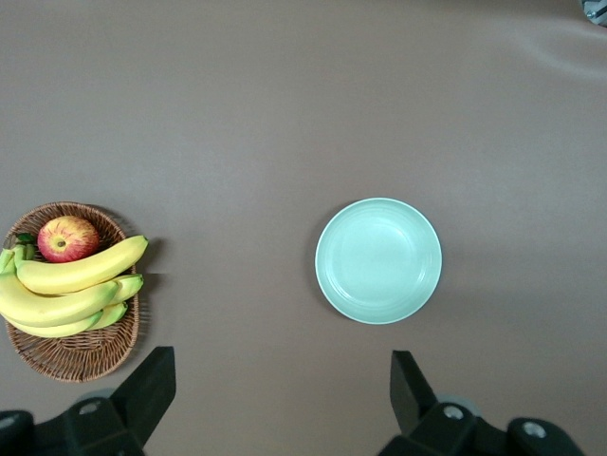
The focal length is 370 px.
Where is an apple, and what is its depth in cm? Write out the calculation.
Location: (67, 237)
Edges: (68, 216), (68, 261)
Apparent size = 261 - 216 = 45 px
Actual size ≈ 6.6 cm
Depth = focal length · actual size / apparent size = 370 · 6.6 / 45 = 54.3 cm
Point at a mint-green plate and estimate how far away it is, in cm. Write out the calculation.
Location: (378, 313)
Edges: (315, 261), (441, 261)
Apparent size = 441 - 315 = 126 px
Actual size ≈ 19.9 cm
Depth = focal length · actual size / apparent size = 370 · 19.9 / 126 = 58.4 cm
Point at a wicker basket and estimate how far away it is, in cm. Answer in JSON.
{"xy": [85, 357], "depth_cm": 58.7}
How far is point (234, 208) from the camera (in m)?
0.591
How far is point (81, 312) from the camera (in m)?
0.494
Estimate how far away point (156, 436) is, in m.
0.609
